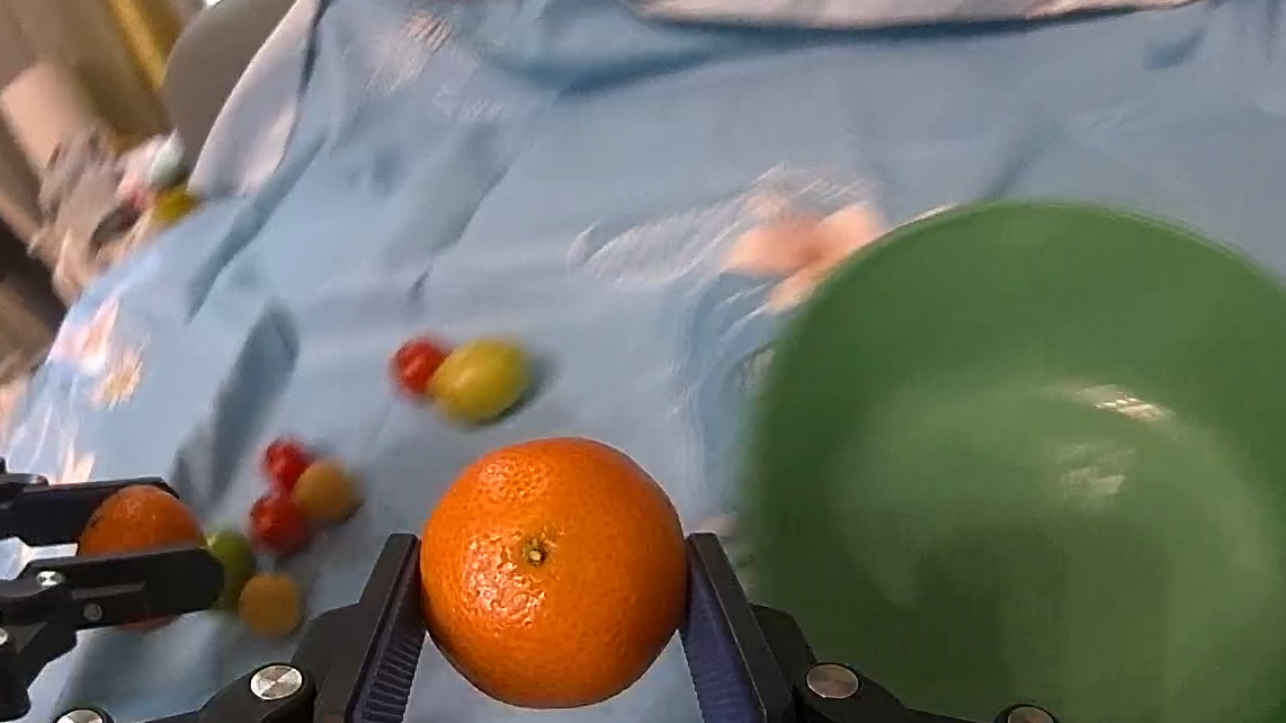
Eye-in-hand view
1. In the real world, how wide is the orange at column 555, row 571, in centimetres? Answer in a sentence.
The physical width of the orange at column 555, row 571 comes out to 4 centimetres.
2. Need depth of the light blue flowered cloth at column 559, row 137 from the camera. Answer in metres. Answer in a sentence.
From where the picture was taken, the light blue flowered cloth at column 559, row 137 is about 0.50 metres away.
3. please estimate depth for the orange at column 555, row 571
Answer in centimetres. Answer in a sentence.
From the viewpoint of this photo, the orange at column 555, row 571 is 10 centimetres away.
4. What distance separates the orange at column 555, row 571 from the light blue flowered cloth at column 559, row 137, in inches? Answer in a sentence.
The light blue flowered cloth at column 559, row 137 lies at a distance from the orange at column 555, row 571 of about 17 inches.
